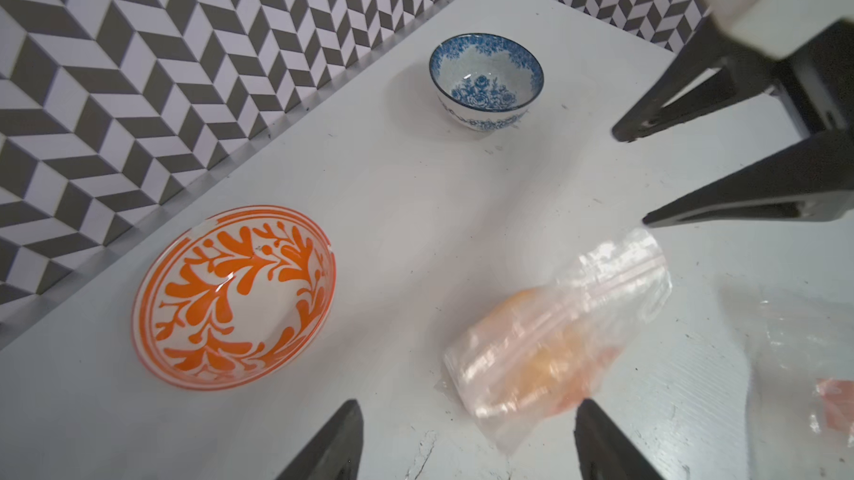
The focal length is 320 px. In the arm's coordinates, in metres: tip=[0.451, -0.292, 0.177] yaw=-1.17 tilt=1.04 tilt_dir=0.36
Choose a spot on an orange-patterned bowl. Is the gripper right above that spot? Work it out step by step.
Orange-patterned bowl: pixel (235, 296)
Spot straight below the gripper: (436, 421)
Gap right in the picture ≈ -0.161 m
Gap up in the picture ≈ 0.080 m
Picture right, in the arm's axes = (cos(yaw), sin(yaw)) = (cos(-1.17), sin(-1.17)) = (0.390, -0.921)
Picture up, in the arm's axes = (-sin(yaw), cos(yaw)) = (0.921, 0.390)
Move = gap right × picture right + gap up × picture up = -0.161 × (0.390, -0.921) + 0.080 × (0.921, 0.390) = (0.011, 0.179) m
Target = tip + move = (0.451, -0.292) + (0.011, 0.179) = (0.462, -0.113) m
Distance to move = √(0.011² + 0.179²) = 0.179 m
Lined up (within 0.02 m)? 0.179 ≥ 0.02, so no
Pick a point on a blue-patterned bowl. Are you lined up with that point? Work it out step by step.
Blue-patterned bowl: pixel (486, 79)
Spot straight below the gripper: (436, 421)
Gap right in the picture ≈ 0.055 m
Gap up in the picture ≈ 0.330 m
Picture right, in the arm's axes = (cos(yaw), sin(yaw)) = (cos(-1.17), sin(-1.17)) = (0.390, -0.921)
Picture up, in the arm's axes = (-sin(yaw), cos(yaw)) = (0.921, 0.390)
Move = gap right × picture right + gap up × picture up = 0.055 × (0.390, -0.921) + 0.330 × (0.921, 0.390) = (0.325, 0.078) m
Target = tip + move = (0.451, -0.292) + (0.325, 0.078) = (0.776, -0.214) m
Distance to move = √(0.325² + 0.078²) = 0.334 m
Lined up (within 0.02 m)? 0.334 ≥ 0.02, so no
